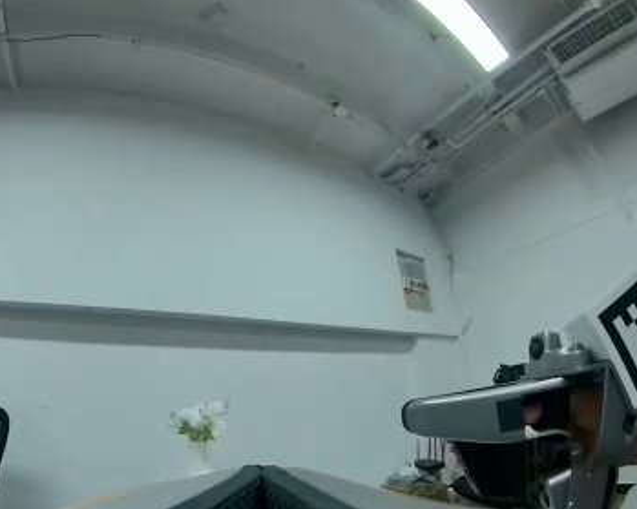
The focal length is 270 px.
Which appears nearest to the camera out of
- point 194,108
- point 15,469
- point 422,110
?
point 15,469

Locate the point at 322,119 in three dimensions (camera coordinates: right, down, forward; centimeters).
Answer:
(5.7, -110.3, 228.2)

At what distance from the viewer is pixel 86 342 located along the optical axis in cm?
101.4

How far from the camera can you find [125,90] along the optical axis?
1665 millimetres

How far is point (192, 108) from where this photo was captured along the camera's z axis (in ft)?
6.393

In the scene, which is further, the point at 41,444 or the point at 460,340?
the point at 460,340

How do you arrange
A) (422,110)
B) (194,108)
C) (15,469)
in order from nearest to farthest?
(15,469), (194,108), (422,110)

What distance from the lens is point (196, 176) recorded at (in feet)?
5.494

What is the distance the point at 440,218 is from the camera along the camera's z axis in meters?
3.261

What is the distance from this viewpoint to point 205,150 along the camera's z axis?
1.818 meters

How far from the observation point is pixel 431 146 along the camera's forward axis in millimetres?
2372

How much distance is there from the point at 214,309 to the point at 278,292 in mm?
420

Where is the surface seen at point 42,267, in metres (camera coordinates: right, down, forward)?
(-1.294, -0.028, 0.931)

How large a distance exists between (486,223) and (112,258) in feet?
10.445

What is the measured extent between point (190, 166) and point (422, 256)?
223.3 cm

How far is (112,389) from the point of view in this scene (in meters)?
0.987

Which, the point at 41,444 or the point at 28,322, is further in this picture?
the point at 28,322

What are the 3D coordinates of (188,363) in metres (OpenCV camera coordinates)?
(-0.690, 0.572, 1.278)

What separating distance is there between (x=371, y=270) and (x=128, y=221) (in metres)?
1.740

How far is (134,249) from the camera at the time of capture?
49.03 inches

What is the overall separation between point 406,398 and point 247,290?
166.0 centimetres

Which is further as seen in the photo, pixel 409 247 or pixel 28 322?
pixel 409 247

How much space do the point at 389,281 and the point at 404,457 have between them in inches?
57.85
